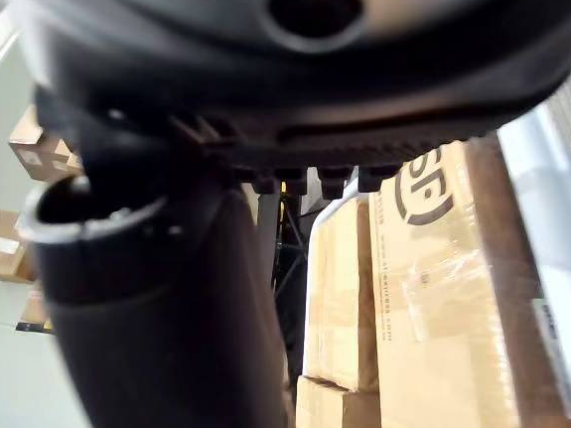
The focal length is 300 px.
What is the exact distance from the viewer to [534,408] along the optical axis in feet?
0.489

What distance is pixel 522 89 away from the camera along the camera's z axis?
0.054m

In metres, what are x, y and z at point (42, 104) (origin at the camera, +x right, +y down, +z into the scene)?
(-0.046, -0.020, 0.056)

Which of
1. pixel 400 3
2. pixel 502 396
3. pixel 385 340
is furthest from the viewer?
pixel 385 340

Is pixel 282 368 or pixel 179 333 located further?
pixel 282 368

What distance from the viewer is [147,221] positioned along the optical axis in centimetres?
5.0

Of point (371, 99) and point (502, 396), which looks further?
point (502, 396)

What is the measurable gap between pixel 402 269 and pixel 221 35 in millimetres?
245

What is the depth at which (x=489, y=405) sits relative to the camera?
0.165 m

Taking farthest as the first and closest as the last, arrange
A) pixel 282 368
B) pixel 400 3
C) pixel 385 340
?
pixel 385 340 > pixel 282 368 > pixel 400 3

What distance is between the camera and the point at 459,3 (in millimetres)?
43

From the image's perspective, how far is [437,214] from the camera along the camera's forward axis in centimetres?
22.6

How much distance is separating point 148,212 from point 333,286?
333mm

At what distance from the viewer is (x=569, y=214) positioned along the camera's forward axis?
6.33 inches

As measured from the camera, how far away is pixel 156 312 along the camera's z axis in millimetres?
52

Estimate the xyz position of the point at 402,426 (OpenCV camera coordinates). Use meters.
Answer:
(0.088, 0.159, 0.223)

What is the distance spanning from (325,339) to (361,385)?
7.0 cm

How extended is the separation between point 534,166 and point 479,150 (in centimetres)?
3.5

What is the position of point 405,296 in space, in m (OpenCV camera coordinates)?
(0.098, 0.067, 0.243)

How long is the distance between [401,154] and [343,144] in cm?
1.7

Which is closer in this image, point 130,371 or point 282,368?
point 130,371

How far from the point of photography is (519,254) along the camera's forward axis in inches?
7.06
